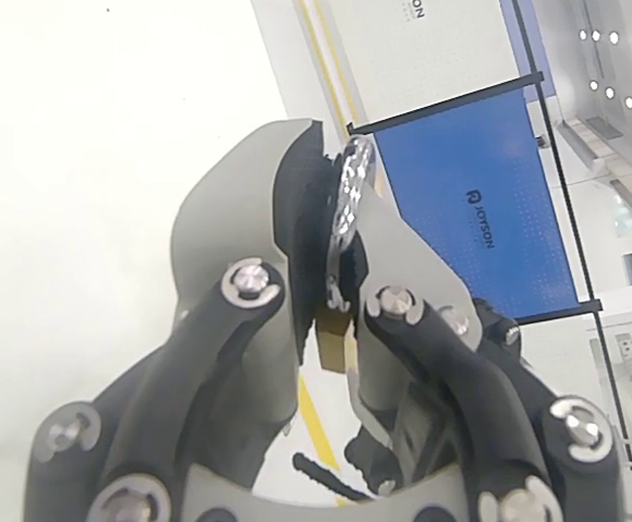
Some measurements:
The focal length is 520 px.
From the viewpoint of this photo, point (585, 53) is 25.7 feet away.
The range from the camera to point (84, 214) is 1.1 feet.
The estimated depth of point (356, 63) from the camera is 9.7 feet.
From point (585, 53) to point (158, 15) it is 30.3 feet.
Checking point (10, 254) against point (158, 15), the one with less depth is point (10, 254).
